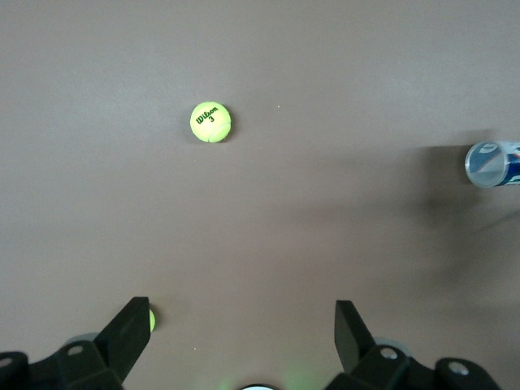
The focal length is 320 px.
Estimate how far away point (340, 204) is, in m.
0.609
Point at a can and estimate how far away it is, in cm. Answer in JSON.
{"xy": [491, 164], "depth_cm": 52.1}
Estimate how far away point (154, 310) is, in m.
0.649
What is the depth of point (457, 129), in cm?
58.4
